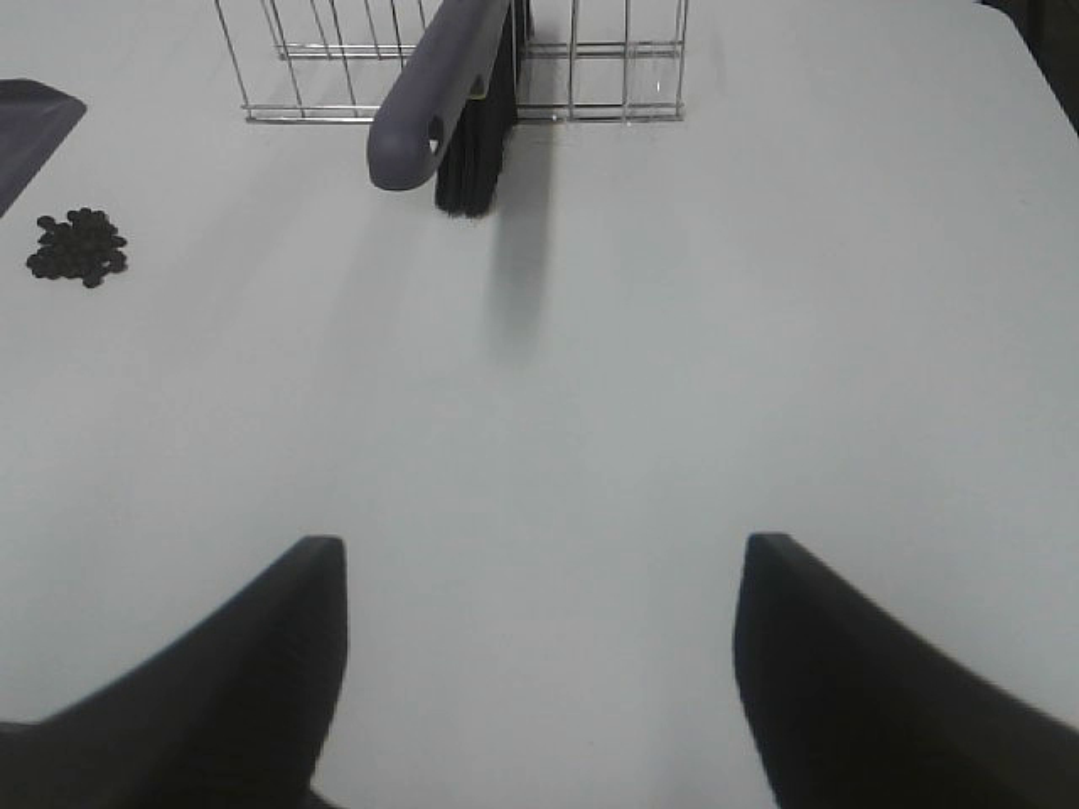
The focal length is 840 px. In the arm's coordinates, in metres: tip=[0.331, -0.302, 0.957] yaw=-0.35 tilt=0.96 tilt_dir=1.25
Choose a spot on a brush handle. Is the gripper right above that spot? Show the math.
Brush handle: at (450, 63)
Going straight down, the gripper lands: below the image
Offset right in the image ≈ -0.038 m
Offset up in the image ≈ 0.285 m
Image right, in the arm's axes = (cos(yaw), sin(yaw)) = (cos(-0.35), sin(-0.35)) = (0.939, -0.343)
Image up, in the arm's axes = (-sin(yaw), cos(yaw)) = (0.343, 0.939)
Move = offset right * image right + offset up * image up = -0.038 * (0.939, -0.343) + 0.285 * (0.343, 0.939) = (0.062, 0.281) m
New position = tip + move = (0.331, -0.302) + (0.062, 0.281) = (0.393, -0.021) m
Length of the move = sqrt(0.062^2 + 0.281^2) = 0.288 m
Lined up (within 0.02 m)? 0.288 >= 0.02, so no
